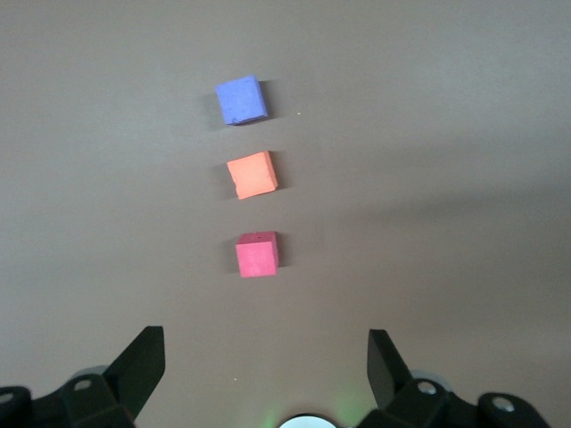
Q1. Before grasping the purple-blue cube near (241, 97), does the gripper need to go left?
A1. yes

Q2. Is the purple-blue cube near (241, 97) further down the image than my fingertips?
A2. No.

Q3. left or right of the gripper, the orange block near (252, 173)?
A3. To bring the tool in line with the orange block near (252, 173), nudge it left.

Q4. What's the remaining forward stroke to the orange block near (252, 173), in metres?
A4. Only counting the approach direction, the orange block near (252, 173) is forward of the fingertip plane by 0.398 m.

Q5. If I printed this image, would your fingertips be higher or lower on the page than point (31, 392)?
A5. In the image, the fingertips appear higher than point (31, 392).

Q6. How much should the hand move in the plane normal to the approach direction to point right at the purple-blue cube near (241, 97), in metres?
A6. The alignment correction needed for the purple-blue cube near (241, 97) in the gripper's own frame is 0.061 m to the left and 0.211 m up.

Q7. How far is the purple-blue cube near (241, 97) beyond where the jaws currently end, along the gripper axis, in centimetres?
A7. In the gripper's forward direction, the gap from the tips to the purple-blue cube near (241, 97) measures 37.4 cm.

